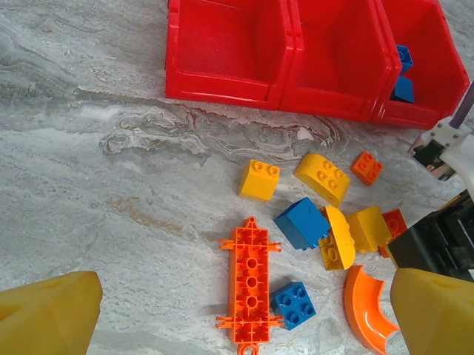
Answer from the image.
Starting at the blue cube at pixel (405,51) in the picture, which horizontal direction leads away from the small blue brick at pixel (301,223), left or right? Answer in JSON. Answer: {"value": "right"}
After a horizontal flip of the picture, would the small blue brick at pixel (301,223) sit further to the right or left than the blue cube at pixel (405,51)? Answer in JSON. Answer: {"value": "right"}
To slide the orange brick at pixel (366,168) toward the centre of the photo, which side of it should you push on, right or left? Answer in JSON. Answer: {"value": "right"}
